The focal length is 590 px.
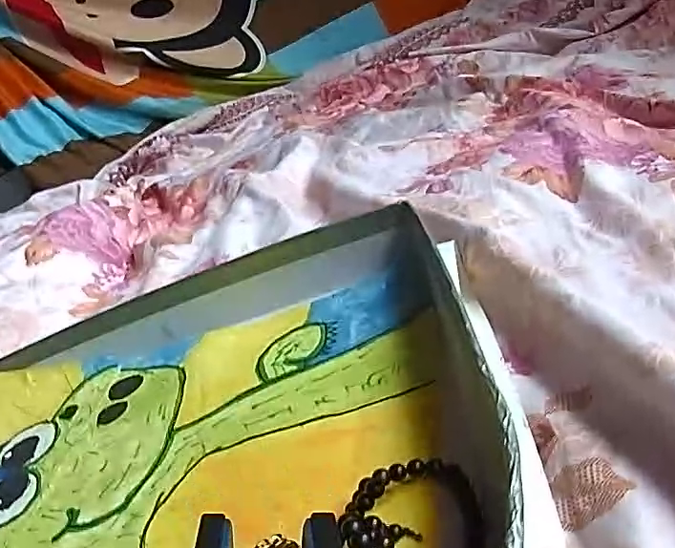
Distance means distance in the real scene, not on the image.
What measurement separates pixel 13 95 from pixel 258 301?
3.785 ft

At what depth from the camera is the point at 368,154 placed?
22.04 inches

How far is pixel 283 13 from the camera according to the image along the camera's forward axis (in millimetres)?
1376

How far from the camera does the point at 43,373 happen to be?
13.41 inches

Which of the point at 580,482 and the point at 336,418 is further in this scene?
the point at 336,418

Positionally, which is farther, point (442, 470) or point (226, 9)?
point (226, 9)

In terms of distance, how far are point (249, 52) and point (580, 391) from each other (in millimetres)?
1373

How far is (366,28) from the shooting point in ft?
4.538

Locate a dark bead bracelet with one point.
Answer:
[406, 494]

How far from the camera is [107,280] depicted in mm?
593

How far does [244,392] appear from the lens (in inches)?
10.13

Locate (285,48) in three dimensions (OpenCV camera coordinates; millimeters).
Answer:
(-113, -575, 1407)

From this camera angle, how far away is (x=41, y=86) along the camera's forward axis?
1.191 metres

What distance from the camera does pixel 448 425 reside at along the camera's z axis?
0.191 metres

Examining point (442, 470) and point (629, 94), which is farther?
point (629, 94)

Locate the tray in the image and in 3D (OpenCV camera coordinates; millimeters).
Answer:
(501,465), at (40, 44, 131)

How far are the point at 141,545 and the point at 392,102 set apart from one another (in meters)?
0.778

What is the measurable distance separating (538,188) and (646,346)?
251mm

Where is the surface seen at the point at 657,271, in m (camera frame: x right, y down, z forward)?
(0.165, -0.008, 0.271)
